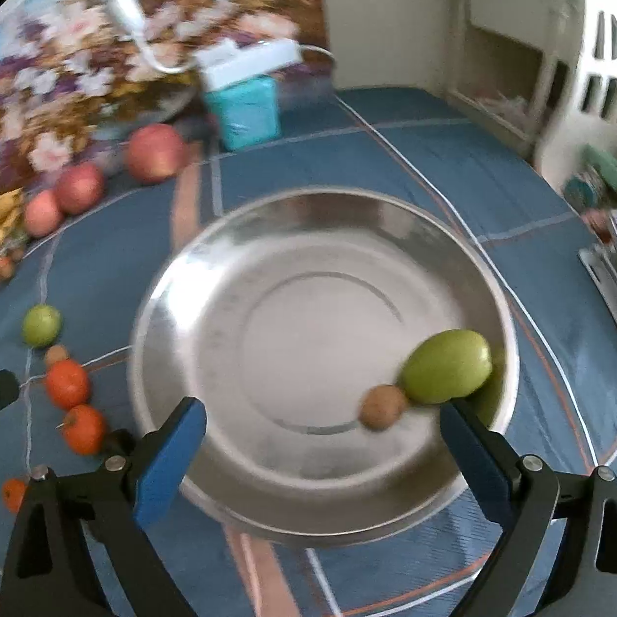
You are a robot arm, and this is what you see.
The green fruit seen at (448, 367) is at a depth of 14.7 cm.
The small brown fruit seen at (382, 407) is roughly 2.8 cm across.
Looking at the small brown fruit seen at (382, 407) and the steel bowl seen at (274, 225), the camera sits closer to the small brown fruit.
